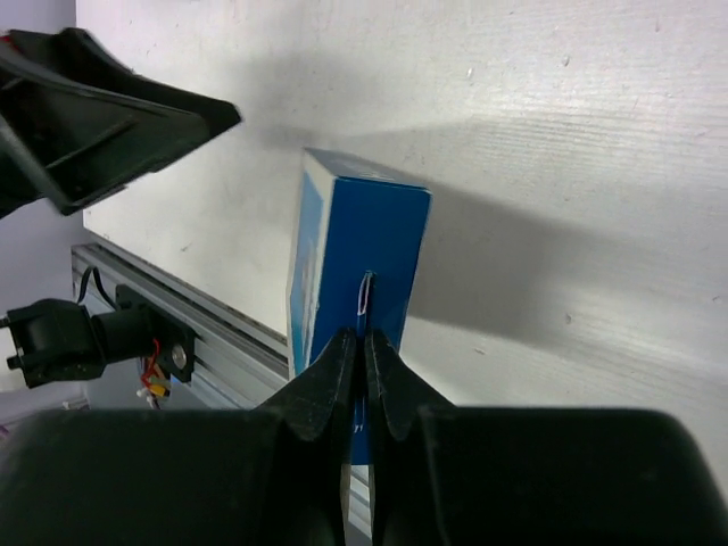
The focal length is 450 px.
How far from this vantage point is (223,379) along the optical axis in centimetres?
47.5

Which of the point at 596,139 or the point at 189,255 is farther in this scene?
the point at 189,255

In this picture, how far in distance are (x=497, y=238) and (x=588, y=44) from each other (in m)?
0.105

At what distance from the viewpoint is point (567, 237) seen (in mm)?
232

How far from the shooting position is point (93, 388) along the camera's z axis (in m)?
0.766

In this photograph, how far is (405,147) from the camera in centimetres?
29.2

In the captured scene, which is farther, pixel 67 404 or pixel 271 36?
pixel 67 404

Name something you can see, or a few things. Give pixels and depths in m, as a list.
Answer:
- blue pack (366, 239): 0.149 m

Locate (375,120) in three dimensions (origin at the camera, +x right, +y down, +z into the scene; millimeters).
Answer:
(10, -103, 305)

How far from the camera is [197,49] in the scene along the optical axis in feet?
1.442

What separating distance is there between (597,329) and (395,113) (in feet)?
0.587

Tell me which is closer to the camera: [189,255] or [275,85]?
[275,85]

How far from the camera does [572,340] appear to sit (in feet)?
0.775

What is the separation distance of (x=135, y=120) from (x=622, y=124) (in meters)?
0.239

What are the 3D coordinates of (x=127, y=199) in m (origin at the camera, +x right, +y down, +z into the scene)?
(-0.310, -0.095, 0.589)

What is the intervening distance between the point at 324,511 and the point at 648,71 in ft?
0.751

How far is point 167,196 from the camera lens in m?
0.514

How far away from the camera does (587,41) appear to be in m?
0.215
